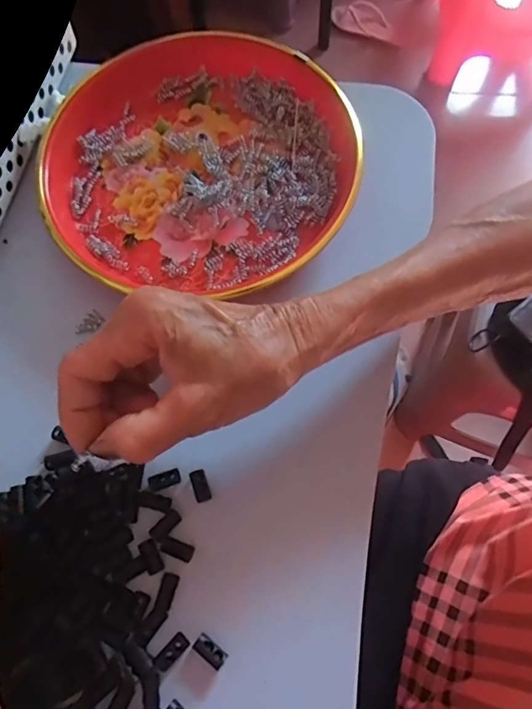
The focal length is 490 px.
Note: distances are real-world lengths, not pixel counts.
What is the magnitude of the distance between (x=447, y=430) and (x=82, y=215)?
784 millimetres

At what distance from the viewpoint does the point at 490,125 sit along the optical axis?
1.466m

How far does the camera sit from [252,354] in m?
0.219

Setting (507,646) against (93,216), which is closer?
(507,646)

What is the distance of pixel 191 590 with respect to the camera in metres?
0.273

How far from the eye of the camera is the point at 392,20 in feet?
4.845

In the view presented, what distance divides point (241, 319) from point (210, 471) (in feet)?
0.361

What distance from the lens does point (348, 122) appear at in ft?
1.138

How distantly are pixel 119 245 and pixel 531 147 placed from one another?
1586mm

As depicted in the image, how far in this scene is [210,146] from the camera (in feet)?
1.205

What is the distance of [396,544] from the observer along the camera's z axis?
1.479ft

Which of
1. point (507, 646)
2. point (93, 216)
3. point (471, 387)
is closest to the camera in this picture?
point (507, 646)

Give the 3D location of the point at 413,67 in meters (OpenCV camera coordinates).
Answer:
(0.416, -0.810, 1.393)

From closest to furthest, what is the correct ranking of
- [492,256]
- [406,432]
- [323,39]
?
[492,256] → [406,432] → [323,39]

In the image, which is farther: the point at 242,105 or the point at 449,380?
the point at 449,380

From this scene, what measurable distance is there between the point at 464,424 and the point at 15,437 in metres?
0.757

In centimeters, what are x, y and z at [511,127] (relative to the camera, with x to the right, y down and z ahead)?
(72.7, -67.0, 146.0)

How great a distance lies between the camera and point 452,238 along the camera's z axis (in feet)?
0.856

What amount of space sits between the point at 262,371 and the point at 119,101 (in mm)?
285

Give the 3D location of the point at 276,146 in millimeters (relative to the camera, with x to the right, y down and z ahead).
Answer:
(8, -154, 366)

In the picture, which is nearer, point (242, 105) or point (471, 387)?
point (242, 105)

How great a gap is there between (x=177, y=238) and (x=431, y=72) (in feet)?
4.385

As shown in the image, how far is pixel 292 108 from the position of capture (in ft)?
1.222
